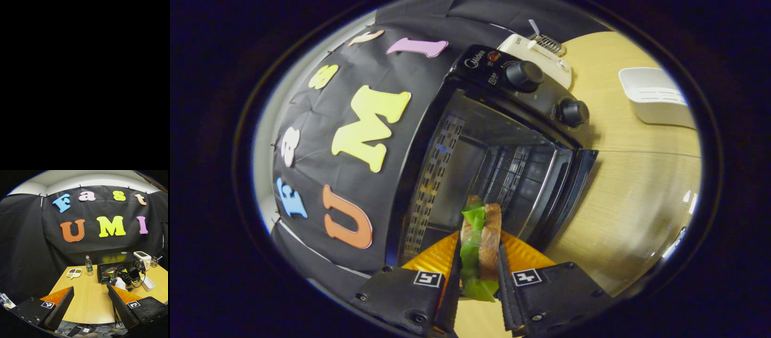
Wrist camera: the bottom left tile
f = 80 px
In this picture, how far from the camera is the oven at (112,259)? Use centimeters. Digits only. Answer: 53
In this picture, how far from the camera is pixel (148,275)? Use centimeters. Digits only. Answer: 44
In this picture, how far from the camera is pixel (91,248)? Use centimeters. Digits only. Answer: 86
